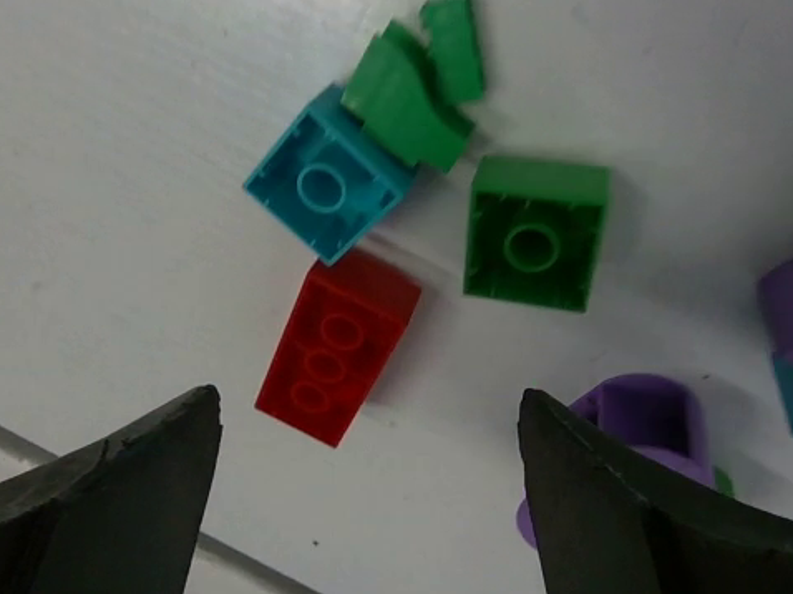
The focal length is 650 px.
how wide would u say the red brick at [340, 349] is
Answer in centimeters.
About 3.2 cm.
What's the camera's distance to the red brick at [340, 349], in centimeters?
About 19.6 cm.
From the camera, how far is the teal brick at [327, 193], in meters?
About 0.169 m.
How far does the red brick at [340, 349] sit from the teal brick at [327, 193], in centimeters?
About 4.9 cm.
